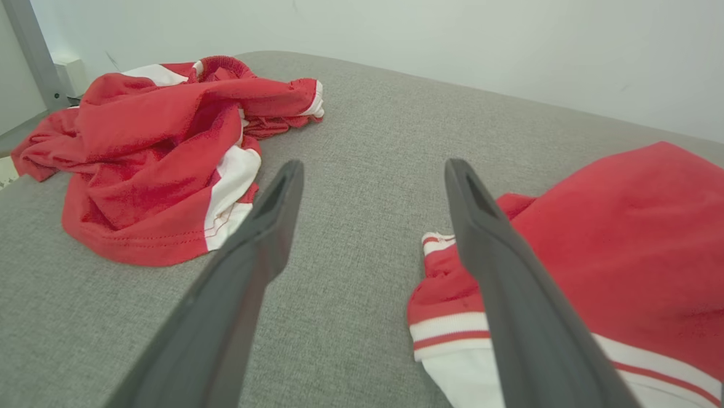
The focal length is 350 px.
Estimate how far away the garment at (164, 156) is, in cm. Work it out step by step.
True size ≈ 16.1 cm
Edge pixels: (69, 234), (261, 78)
Size in the image = √((261 − 69)² + (234 − 78)²) = 247 px
Depth = focal length × true size / size in the image = 350 × 16.1 / 247 = 22.8 cm
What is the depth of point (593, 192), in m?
0.232
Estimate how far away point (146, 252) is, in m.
0.205
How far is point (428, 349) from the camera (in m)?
0.177
